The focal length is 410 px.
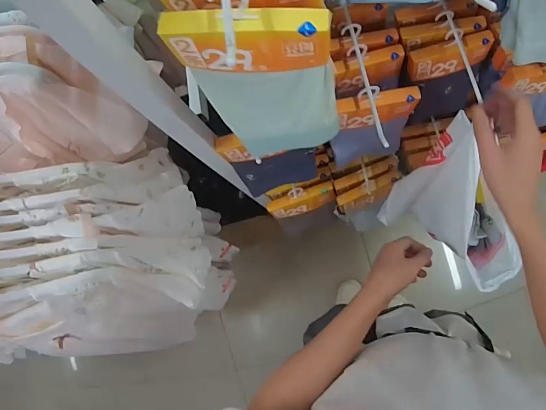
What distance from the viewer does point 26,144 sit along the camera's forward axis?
1.763 ft

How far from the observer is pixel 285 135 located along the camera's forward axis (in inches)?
17.11

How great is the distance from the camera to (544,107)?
0.592 meters

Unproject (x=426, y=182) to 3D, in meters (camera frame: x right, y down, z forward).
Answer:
(0.267, -0.037, 0.679)

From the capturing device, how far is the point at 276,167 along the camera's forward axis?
2.143 feet

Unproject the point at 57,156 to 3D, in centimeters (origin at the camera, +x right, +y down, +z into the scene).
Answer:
(-35.6, -6.9, 60.0)

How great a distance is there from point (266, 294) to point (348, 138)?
1.117 m

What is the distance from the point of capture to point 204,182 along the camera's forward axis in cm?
135.9

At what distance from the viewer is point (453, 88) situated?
62.5cm

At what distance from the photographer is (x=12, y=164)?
56.3 cm

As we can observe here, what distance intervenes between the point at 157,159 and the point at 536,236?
617 millimetres

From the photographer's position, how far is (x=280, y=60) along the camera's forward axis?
0.324m

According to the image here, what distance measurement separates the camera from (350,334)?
0.485 metres

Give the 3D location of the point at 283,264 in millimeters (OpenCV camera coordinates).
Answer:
(37, 221, 1530)
